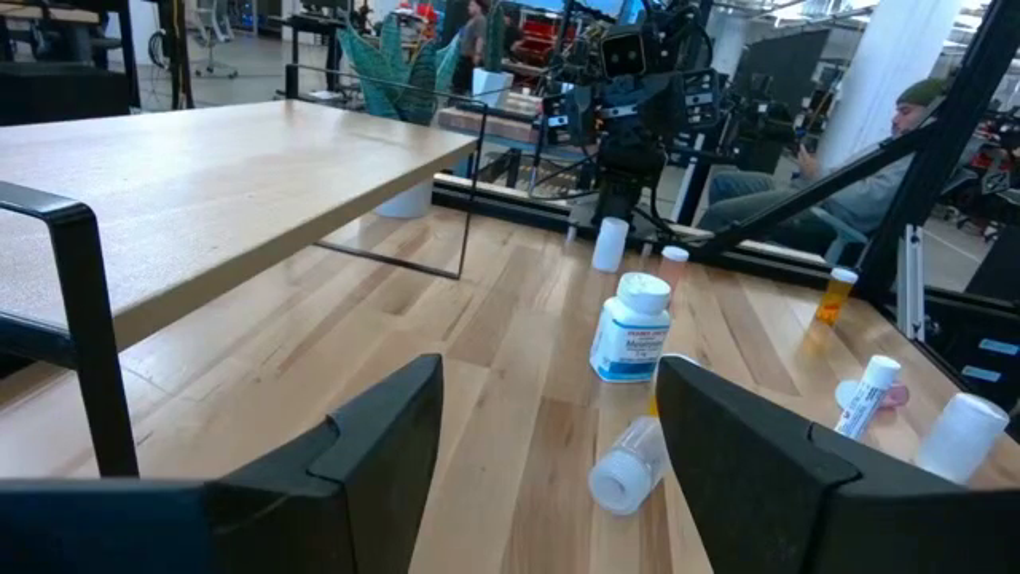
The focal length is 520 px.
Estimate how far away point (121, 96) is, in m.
3.017
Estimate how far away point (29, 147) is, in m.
0.249
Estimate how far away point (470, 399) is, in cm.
37.0
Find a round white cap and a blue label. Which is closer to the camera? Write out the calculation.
Round white cap: at (617, 477), depth ≈ 29.0 cm
Blue label: at (993, 345), depth ≈ 68.8 cm
Depths: 29.0 < 68.8
Closer: round white cap
